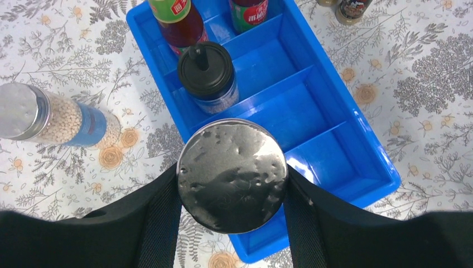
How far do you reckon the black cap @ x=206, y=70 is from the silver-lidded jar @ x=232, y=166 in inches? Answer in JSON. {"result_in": 6.6}
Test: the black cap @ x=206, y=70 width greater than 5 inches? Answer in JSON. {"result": false}
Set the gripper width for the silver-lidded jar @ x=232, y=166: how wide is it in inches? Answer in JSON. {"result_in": 2.1}
